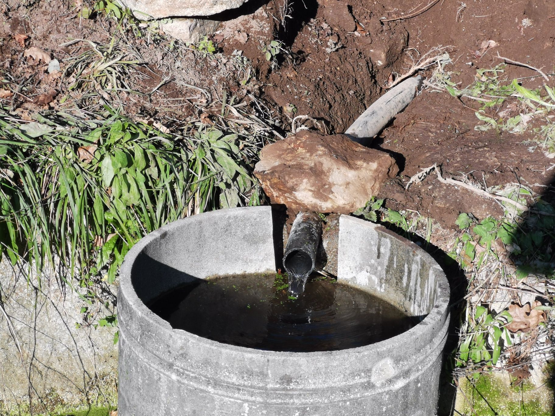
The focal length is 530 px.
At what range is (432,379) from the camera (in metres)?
1.98

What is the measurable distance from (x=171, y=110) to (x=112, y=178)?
2.49 ft

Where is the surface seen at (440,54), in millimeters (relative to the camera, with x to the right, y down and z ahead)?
(1556, -1461, 5020)

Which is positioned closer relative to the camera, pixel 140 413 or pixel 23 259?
pixel 140 413

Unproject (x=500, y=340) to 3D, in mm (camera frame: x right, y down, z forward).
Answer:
(1181, 703, 2793)

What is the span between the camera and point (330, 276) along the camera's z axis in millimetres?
3047

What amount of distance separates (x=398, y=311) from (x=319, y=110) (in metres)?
1.86

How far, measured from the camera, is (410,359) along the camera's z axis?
180 centimetres

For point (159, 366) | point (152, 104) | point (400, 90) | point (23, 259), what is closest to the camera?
point (159, 366)

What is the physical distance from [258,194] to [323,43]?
2.08 metres

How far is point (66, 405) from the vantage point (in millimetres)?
2893

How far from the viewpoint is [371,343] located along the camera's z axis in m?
2.45

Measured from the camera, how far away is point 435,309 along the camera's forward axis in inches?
76.5

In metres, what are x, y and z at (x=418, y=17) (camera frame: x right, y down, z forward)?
(1.39, -1.89, 5.21)

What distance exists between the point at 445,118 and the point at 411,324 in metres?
2.23

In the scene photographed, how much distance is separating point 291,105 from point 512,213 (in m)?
1.68

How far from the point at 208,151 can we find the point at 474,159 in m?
1.76

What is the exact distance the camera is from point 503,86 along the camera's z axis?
4438 mm

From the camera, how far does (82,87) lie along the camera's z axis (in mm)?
3289

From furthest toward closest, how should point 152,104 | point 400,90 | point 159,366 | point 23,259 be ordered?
point 400,90 → point 152,104 → point 23,259 → point 159,366

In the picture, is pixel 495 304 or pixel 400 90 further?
pixel 400 90

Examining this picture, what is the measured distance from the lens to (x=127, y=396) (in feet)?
6.73

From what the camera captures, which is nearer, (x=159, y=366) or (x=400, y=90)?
(x=159, y=366)
